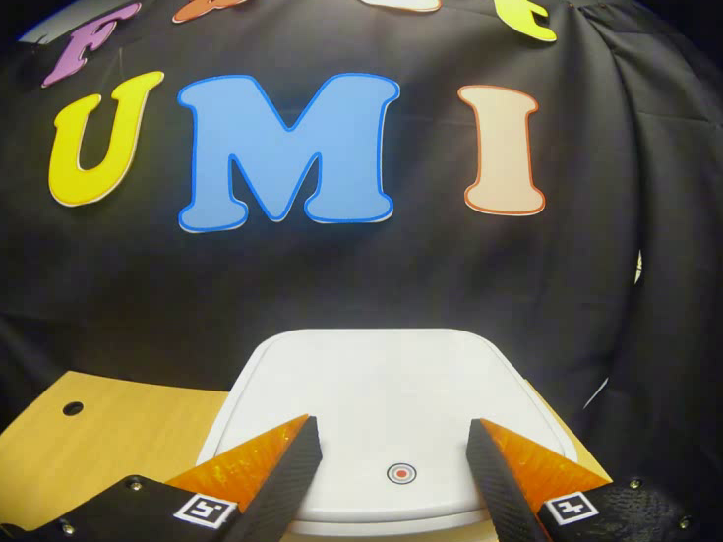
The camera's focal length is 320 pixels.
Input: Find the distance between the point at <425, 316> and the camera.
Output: 53 cm
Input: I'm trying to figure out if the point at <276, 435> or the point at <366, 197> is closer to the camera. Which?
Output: The point at <276, 435>
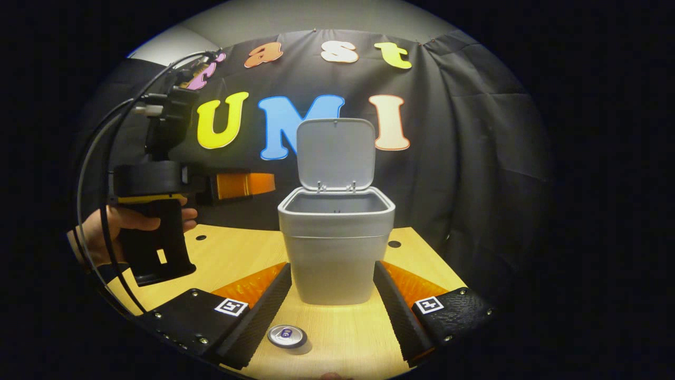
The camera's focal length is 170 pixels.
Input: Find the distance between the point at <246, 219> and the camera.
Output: 69 cm
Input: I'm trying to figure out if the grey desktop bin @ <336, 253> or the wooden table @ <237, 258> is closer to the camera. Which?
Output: The grey desktop bin
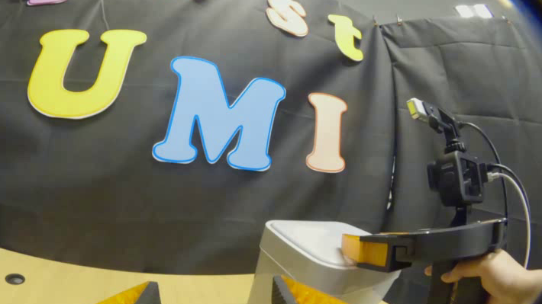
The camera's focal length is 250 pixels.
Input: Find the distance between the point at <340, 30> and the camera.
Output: 101 cm
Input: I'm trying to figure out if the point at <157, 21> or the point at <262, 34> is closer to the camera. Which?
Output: The point at <157, 21>
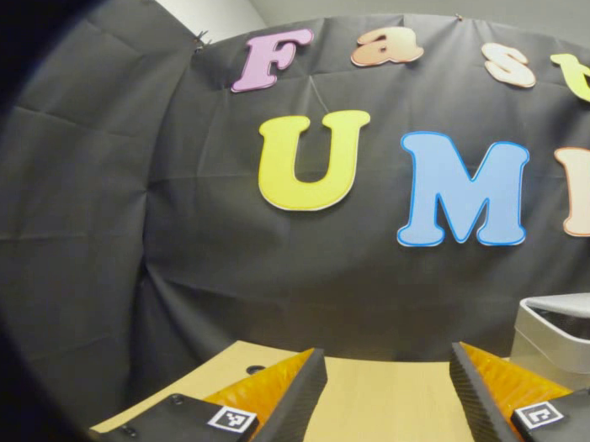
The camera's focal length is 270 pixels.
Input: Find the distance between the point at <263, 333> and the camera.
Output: 75 cm
